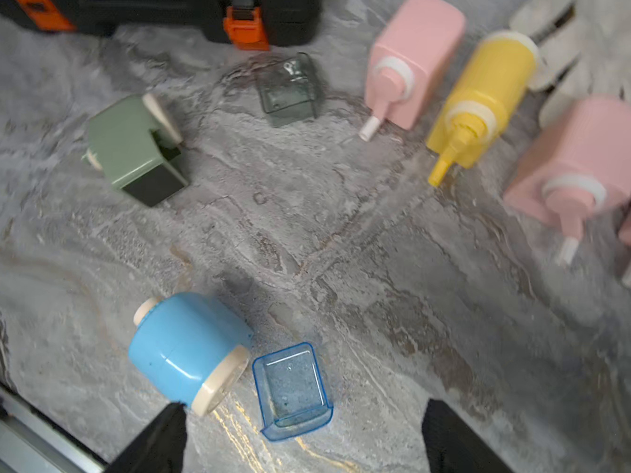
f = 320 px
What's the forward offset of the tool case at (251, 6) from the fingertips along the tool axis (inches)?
Roughly 12.2 inches.

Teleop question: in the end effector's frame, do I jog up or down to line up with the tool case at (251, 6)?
Up.

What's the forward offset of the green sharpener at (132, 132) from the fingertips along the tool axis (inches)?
Roughly 8.8 inches.

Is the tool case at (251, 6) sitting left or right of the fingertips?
Left.

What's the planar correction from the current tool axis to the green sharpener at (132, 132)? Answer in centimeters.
Left by 15.6 centimeters, up by 4.4 centimeters.

